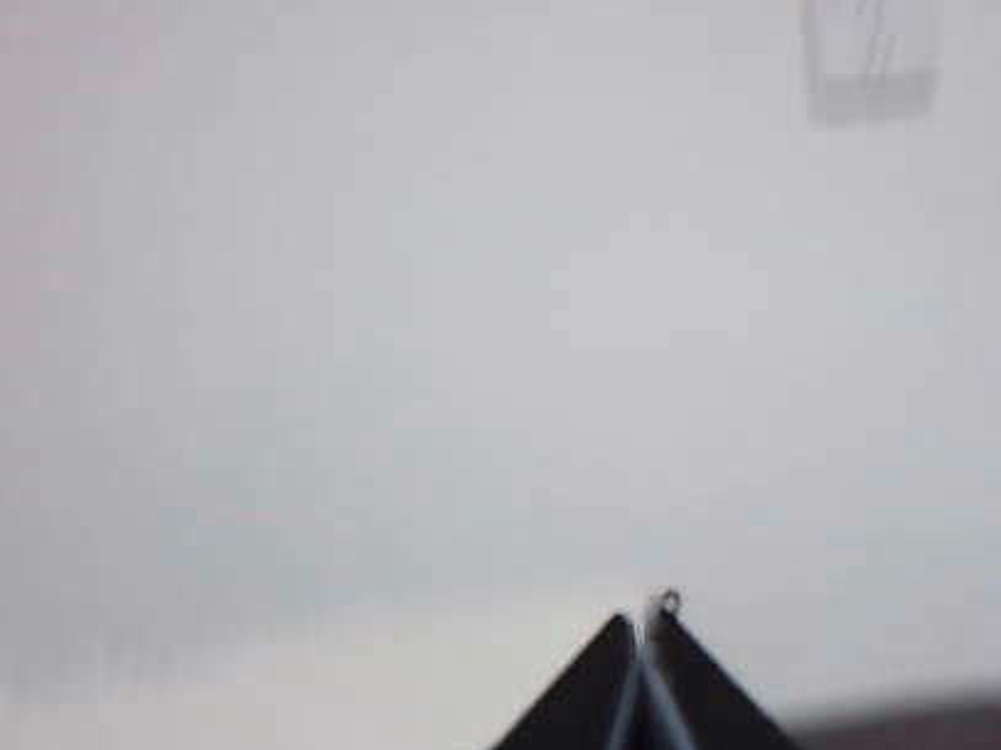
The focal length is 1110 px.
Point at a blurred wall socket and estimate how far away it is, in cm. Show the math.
Position in the image: (871, 43)
Endpoints: (806, 46), (933, 39)
Apparent size = sqrt((933 - 806)**2 + (46 - 39)**2) = 127 px
Real size ~ 9.0 cm
Depth = focal length * real size / apparent size = 1110 * 9.0 / 127 = 78.7 cm
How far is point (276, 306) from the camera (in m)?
0.702
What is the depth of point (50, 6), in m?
0.638
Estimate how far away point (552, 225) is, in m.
0.725
